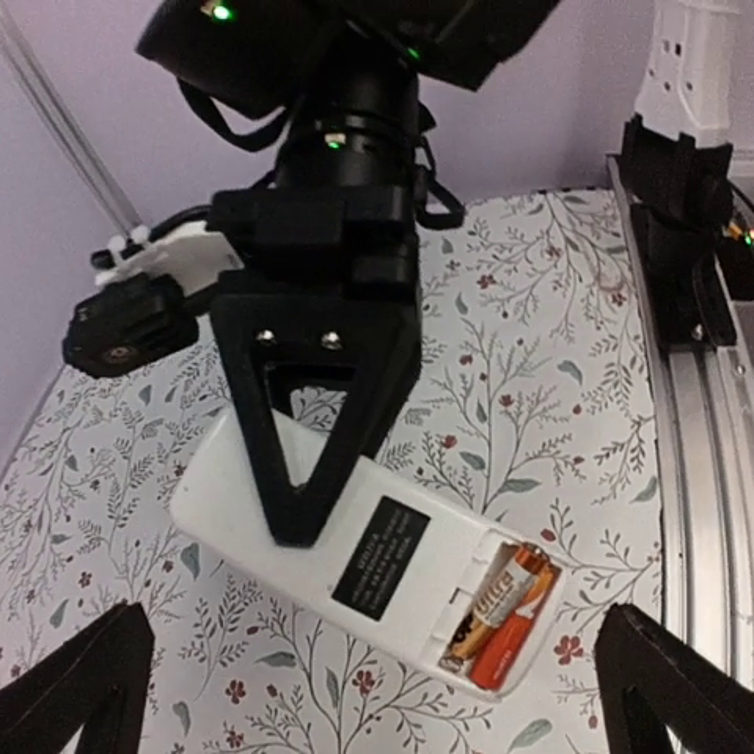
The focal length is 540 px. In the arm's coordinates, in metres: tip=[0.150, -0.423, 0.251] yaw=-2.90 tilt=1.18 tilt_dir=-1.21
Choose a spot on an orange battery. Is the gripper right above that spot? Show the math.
Orange battery: at (490, 671)
Going straight down, the gripper lands at: (442, 691)
Gap right in the image ≈ 0.016 m
Gap up in the image ≈ 0.004 m
Image right, in the arm's axes = (cos(yaw), sin(yaw)) = (cos(-2.90), sin(-2.90)) = (-0.971, -0.239)
Image up, in the arm's axes = (-sin(yaw), cos(yaw)) = (0.239, -0.971)
Move = gap right · image right + gap up · image up = 0.016 · (-0.971, -0.239) + 0.004 · (0.239, -0.971) = (-0.015, -0.008) m
Goal = tip + move = (0.150, -0.423) + (-0.015, -0.008) = (0.135, -0.431) m
Length of the move = √((-0.015)² + (-0.008)²) = 0.017 m
Lined up (within 0.02 m)? 0.017 < 0.02, so yes
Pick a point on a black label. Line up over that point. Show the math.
Black label: at (396, 530)
Going straight down, the gripper lands at: (442, 691)
Gap right in the image ≈ -0.007 m
Gap up in the image ≈ 0.047 m
Image right, in the arm's axes = (cos(yaw), sin(yaw)) = (cos(-2.90), sin(-2.90)) = (-0.971, -0.239)
Image up, in the arm's axes = (-sin(yaw), cos(yaw)) = (0.239, -0.971)
Move = gap right · image right + gap up · image up = -0.007 · (-0.971, -0.239) + 0.047 · (0.239, -0.971) = (0.018, -0.044) m
Goal = tip + move = (0.150, -0.423) + (0.018, -0.044) = (0.168, -0.467) m
Length of the move = √(0.018² + (-0.044)²) = 0.048 m
Lined up before moving (within 0.02 m)? 0.048 ≥ 0.02, so no
